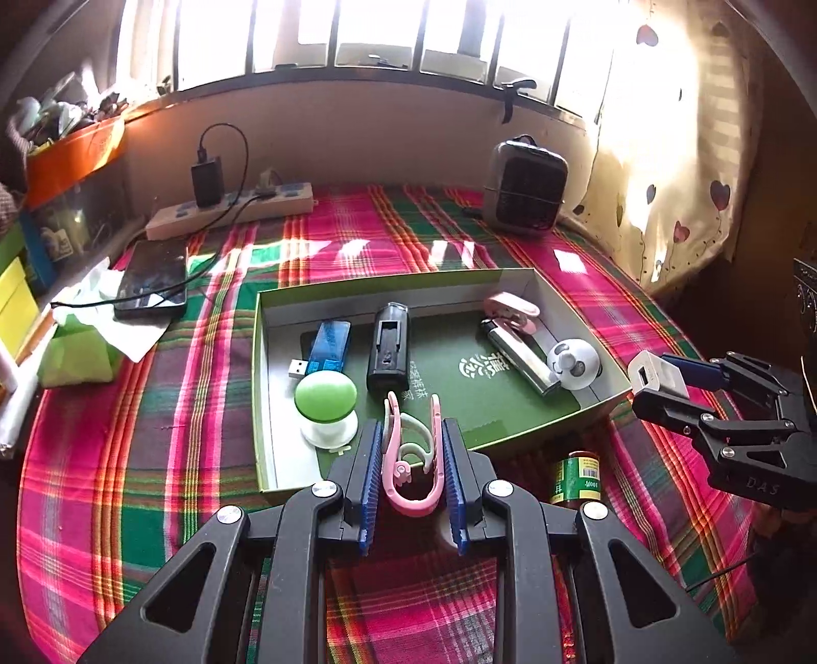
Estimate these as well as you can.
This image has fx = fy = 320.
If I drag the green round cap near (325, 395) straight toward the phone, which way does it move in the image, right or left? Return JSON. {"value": "left"}
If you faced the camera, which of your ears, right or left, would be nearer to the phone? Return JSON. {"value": "right"}
